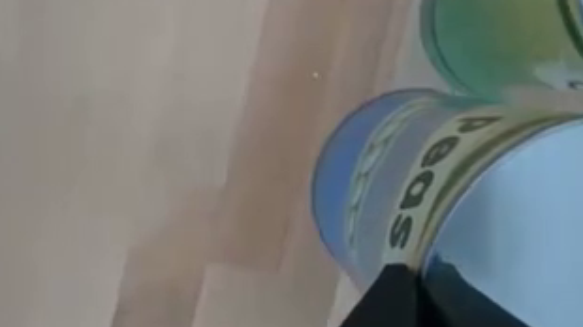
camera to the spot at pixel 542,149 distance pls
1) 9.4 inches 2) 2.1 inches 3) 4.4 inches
3
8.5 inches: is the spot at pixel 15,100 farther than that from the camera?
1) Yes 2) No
1
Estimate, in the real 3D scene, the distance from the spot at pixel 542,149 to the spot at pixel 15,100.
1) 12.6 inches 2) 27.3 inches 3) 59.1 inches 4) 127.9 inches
1
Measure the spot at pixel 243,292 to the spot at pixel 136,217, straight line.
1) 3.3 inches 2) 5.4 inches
1
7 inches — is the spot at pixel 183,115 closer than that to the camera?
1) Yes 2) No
2
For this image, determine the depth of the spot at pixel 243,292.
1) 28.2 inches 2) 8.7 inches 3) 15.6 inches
3
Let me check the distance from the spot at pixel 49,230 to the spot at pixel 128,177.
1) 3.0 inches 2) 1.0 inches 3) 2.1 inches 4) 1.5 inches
3
